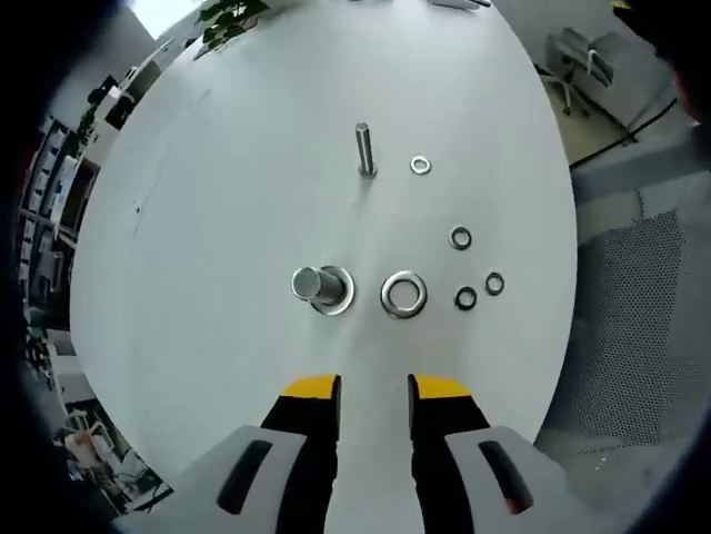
[request] Between the large washer @ [404, 295] and the white counter @ [222, 167], which is nearer the lens?
[reply] The large washer, by the look of it.
[request] Please report how much more distance separates the camera from the thinner bolt @ [363, 149] than from the threaded stud @ [320, 287].
[reply] Roughly 1.6 inches farther from the camera.
[request] Q: distance between the white counter @ [222, 167] and the large washer @ [404, 295]?
[reply] 9.7 inches
[request] What's the depth of the spot at [197, 176] in this frame?
[reply] Roughly 8.5 inches.
[request] I'd like the distance from the camera to the spot at [447, 219].
[reply] Close to 7.4 inches.
[request] is the spot at [280, 221] further away than 20 inches from cam
Return a boolean.
[reply] false
[request] the depth at the spot at [507, 190]?
[reply] The camera is 7.4 inches from the spot at [507, 190].
[request] How far from the camera would you say the spot at [186, 335] is?
[reply] About 7.4 inches.
